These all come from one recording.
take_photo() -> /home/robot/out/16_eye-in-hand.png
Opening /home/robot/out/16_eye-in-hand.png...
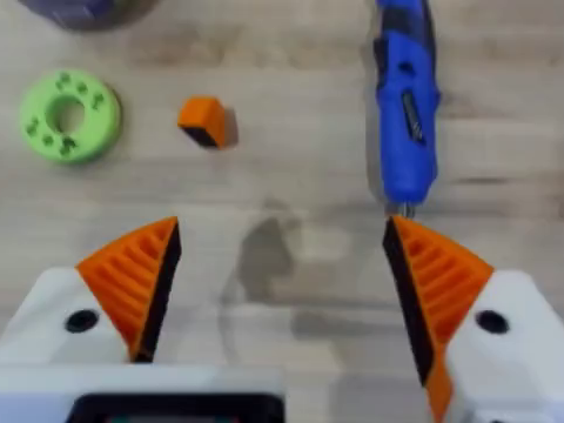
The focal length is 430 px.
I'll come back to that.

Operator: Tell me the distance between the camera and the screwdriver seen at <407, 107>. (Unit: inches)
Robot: approximately 14.0 inches
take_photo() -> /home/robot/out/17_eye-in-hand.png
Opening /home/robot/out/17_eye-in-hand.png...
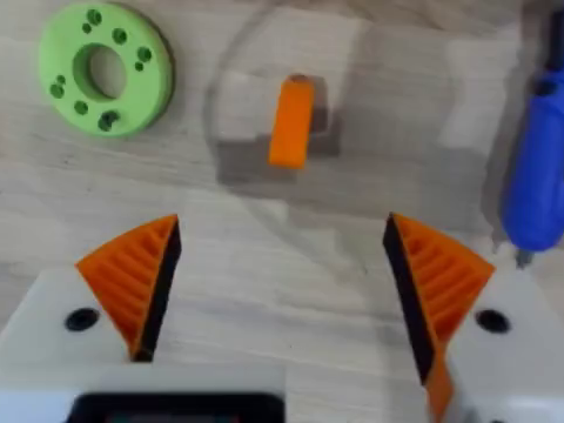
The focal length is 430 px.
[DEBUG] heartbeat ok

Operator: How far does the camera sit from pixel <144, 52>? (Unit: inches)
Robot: approximately 11.3 inches
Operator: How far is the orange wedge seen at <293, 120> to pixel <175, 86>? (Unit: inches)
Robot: approximately 4.4 inches
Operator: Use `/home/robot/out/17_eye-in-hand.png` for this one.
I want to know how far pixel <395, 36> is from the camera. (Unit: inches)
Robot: approximately 11.3 inches
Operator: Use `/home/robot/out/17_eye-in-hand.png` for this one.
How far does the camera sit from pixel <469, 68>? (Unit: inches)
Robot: approximately 11.4 inches
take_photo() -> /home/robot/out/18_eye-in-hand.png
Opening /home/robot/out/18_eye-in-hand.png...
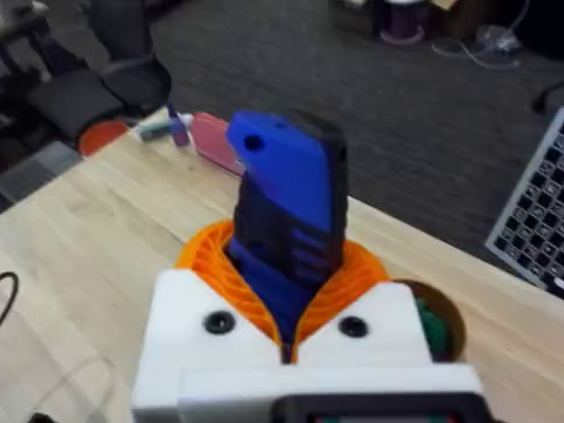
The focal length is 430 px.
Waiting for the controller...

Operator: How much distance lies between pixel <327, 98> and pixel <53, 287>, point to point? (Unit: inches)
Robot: approximately 92.2 inches
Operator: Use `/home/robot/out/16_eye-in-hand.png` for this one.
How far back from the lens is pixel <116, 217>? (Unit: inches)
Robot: approximately 15.8 inches
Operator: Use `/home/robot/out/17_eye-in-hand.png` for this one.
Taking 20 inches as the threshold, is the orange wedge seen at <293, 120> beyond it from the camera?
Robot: no
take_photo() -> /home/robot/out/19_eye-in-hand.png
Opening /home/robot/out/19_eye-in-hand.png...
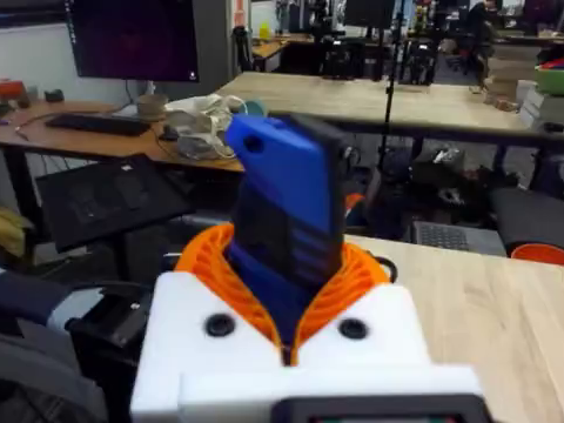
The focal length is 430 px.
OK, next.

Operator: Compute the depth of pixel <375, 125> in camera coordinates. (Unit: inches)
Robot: approximately 79.1 inches
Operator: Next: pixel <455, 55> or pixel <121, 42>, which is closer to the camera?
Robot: pixel <121, 42>
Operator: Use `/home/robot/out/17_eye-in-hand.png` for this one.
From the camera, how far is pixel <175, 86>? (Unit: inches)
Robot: approximately 12.0 inches
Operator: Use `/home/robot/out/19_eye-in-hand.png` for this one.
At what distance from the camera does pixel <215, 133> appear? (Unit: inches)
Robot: approximately 55.2 inches
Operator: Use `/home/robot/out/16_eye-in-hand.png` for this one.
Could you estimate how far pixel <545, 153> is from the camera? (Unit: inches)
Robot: approximately 15.5 inches
